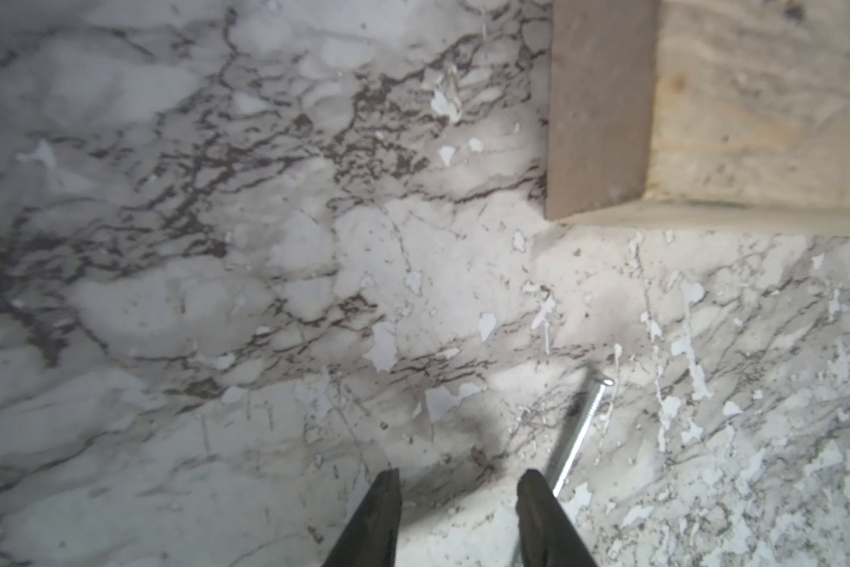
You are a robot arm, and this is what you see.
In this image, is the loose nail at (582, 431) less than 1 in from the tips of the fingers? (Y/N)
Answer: N
